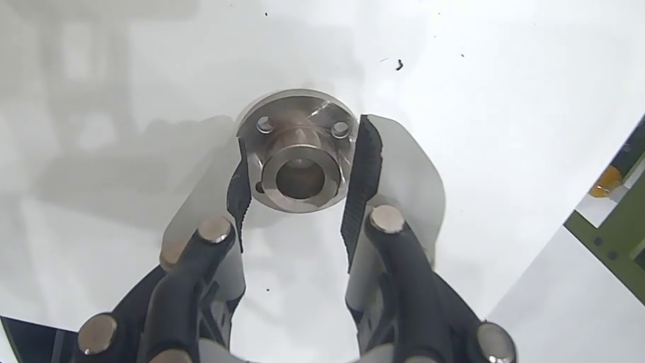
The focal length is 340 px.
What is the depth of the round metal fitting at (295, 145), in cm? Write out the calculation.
Actual span ≈ 4.7 cm
Edge pixels: (288, 211), (301, 90)
Span in the image = √((301 − 288)² + (211 − 90)²) = 122 px
Depth = focal length × actual span ÷ span in the image = 340 × 4.7 ÷ 122 = 13.1 cm
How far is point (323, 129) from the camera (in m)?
0.13
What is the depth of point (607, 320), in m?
1.21
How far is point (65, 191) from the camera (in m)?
0.15
